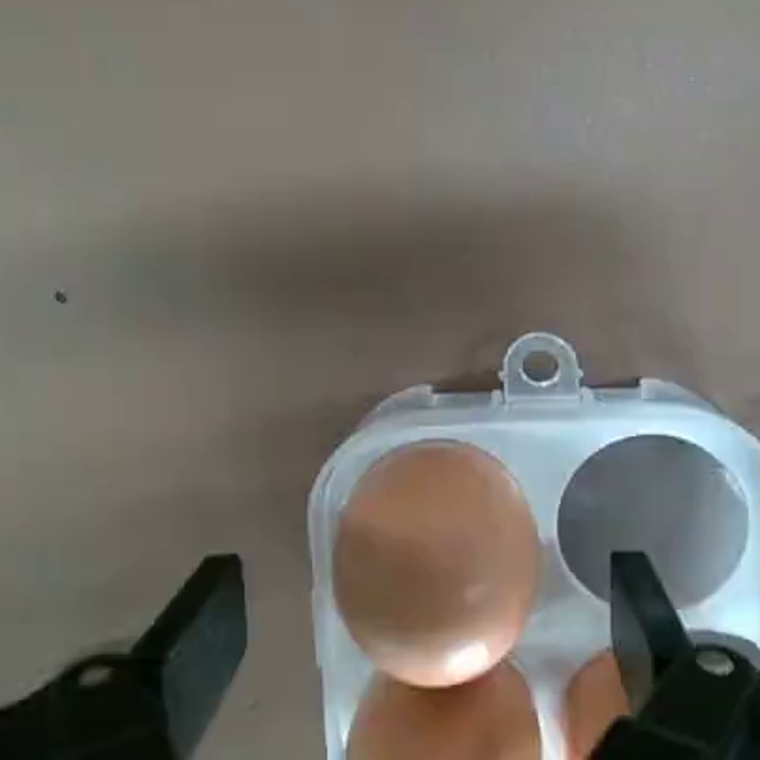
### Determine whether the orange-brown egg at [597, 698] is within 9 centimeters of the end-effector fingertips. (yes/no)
yes

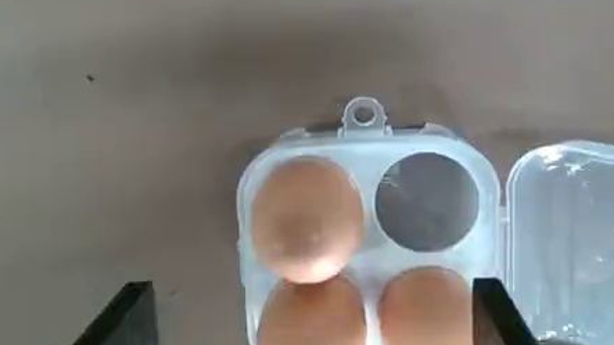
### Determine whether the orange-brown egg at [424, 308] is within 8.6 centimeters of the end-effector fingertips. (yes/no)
yes

